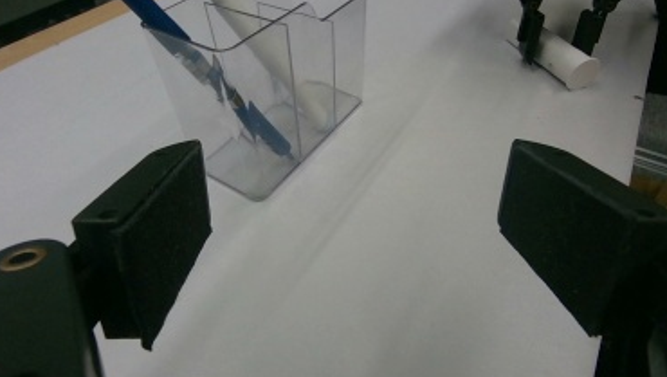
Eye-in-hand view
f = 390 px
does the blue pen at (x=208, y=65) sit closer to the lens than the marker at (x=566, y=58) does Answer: yes
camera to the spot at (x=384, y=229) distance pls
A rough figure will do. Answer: about 22 cm
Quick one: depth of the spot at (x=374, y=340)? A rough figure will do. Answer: about 18 cm
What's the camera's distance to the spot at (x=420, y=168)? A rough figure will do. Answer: about 26 cm
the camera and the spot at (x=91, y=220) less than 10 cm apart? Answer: yes
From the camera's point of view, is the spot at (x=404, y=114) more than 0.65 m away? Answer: no
